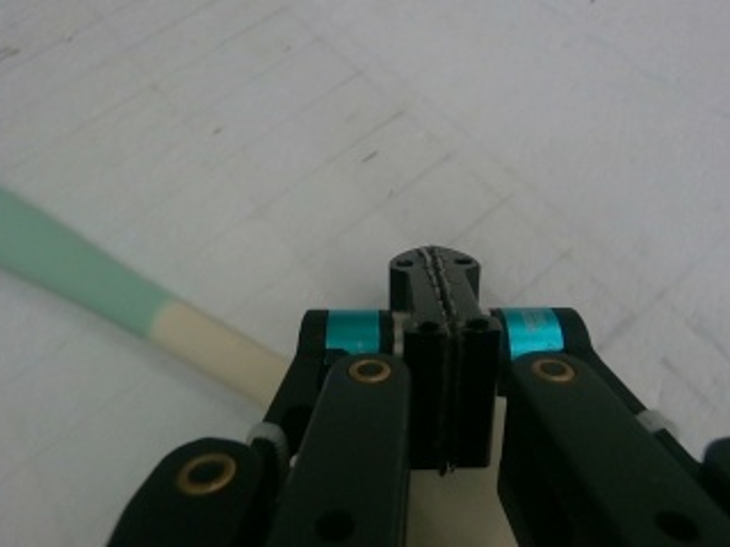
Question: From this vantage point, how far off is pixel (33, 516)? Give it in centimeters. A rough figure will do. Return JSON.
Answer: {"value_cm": 10}

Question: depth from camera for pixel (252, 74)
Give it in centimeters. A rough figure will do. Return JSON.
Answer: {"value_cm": 14}

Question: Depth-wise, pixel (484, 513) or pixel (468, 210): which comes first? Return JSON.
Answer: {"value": "pixel (484, 513)"}

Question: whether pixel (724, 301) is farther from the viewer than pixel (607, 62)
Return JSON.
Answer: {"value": false}

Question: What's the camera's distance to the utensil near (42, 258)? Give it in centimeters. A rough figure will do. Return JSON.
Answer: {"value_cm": 12}

